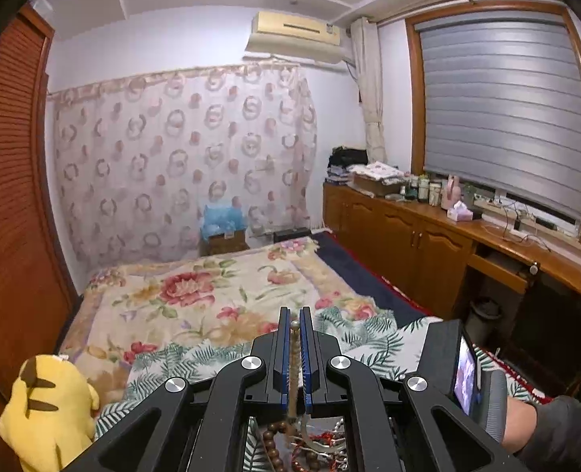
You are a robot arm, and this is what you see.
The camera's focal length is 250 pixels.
- how far away is the floral blanket located at (200, 293) from the camera in this shot
(A) 1.03 metres (B) 2.06 metres
- A
- The point at (433, 246) closer than the point at (194, 173)?
(A) Yes (B) No
- A
- How far does the camera sit from the point at (331, 447)?
(A) 0.21 metres (B) 0.11 metres
- A
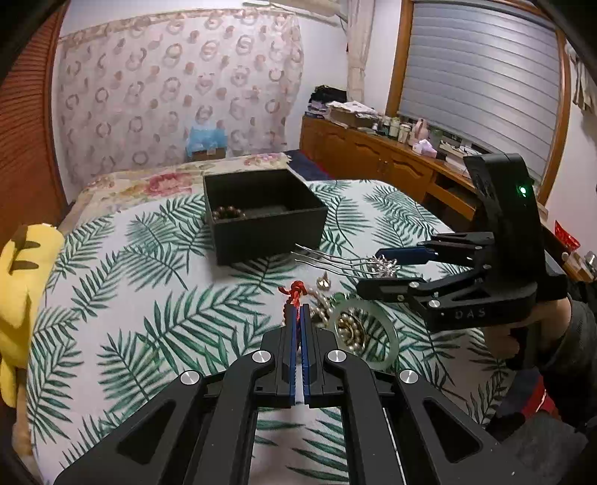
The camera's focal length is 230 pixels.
- how far away is the wooden dresser located at (373, 149) from the camera in this shot
(A) 2.44 metres (B) 1.47 metres
- B
- The floral pillow located at (149, 183) closer than the point at (130, 288)?
(A) No (B) Yes
- A
- How far does the camera sit from the point at (294, 78)?
(A) 0.53 metres (B) 0.95 metres (C) 3.12 metres (D) 1.72 metres
- D
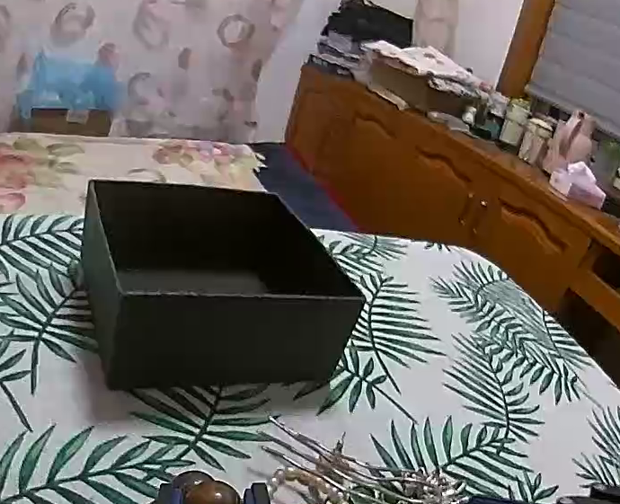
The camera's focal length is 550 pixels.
- how far away is the point at (22, 241) from the camera in this shot
(A) 0.33 metres (B) 0.67 metres (C) 0.24 metres (D) 0.47 metres
- A
- The wooden cabinet located at (485, 202) closer than the point at (491, 383)?
(A) Yes (B) No
- B
- How far does the camera sit from the point at (375, 361)?
(A) 0.34 metres (B) 0.61 metres
- A
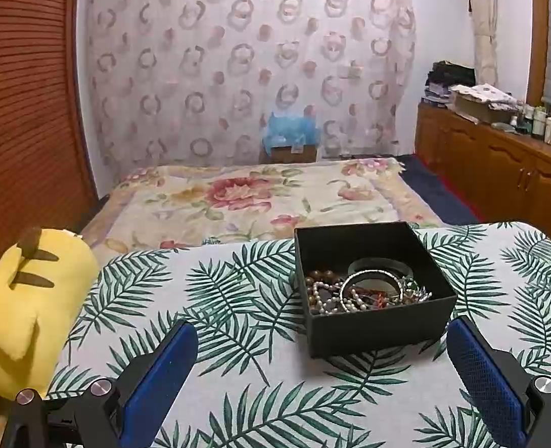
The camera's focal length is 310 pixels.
- how far away is the palm-leaf tablecloth located at (273, 446) from the camera in this shot
(A) 0.18 metres (B) 0.10 metres
- A
- The black open box located at (377, 332) closer than the floral blanket located at (263, 198)?
(A) Yes (B) No
- A
- How far does the camera sit from the point at (243, 357)?
(A) 0.12 metres (B) 0.26 metres (C) 0.05 metres
- B
